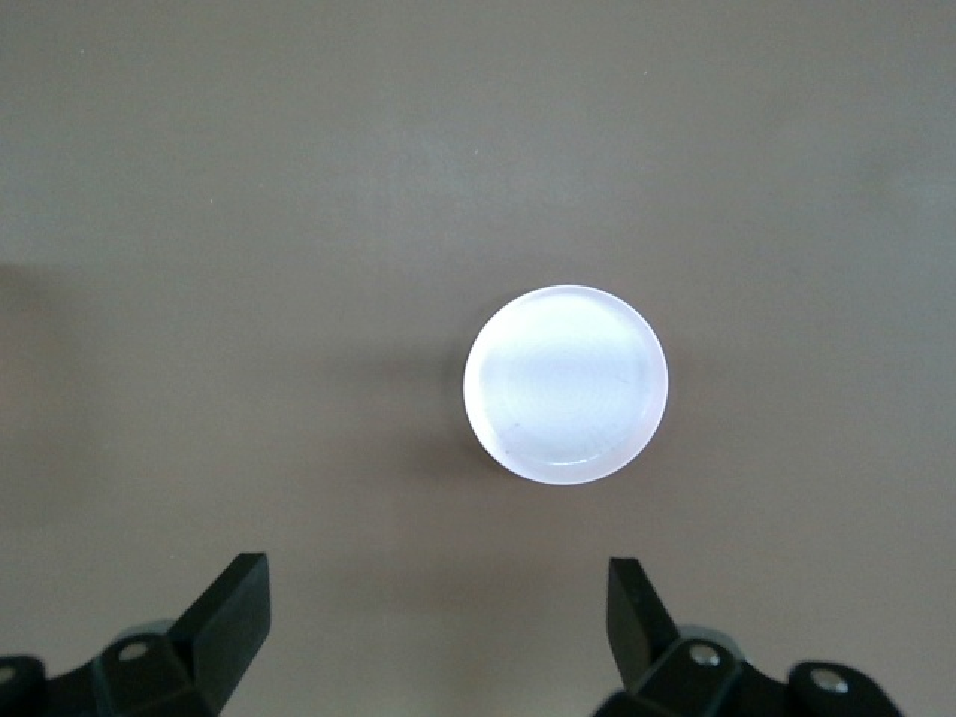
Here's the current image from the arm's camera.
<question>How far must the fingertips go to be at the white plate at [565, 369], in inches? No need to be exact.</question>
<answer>15 in</answer>
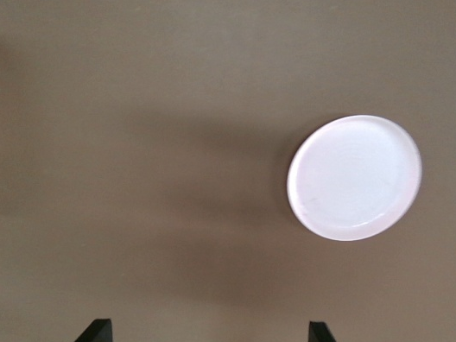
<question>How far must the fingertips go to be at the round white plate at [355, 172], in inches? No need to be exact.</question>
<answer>15 in</answer>
